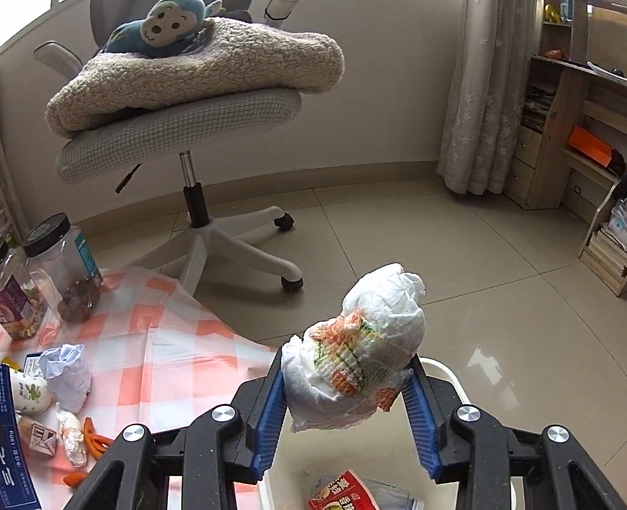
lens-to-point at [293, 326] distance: 0.714 meters
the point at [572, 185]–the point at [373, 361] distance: 1.718 meters
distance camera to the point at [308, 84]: 0.506 meters
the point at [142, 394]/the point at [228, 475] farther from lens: the point at [142, 394]
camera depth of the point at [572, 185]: 1.144 meters
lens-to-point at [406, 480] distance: 0.377 meters
